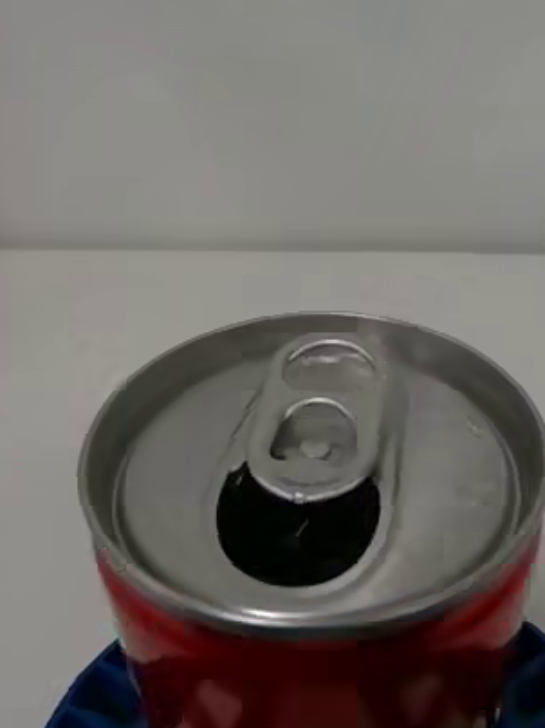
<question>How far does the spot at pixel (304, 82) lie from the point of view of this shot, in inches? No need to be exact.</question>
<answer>about 12 in</answer>
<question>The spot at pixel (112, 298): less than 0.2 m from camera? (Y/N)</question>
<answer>N</answer>
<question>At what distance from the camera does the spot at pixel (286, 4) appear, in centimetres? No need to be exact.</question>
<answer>about 28 cm</answer>
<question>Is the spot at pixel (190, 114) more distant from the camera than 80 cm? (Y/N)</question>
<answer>N</answer>
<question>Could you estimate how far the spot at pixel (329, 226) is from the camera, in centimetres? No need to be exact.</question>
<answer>about 33 cm</answer>
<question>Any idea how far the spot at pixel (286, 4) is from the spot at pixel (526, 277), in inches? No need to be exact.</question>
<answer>about 6 in</answer>
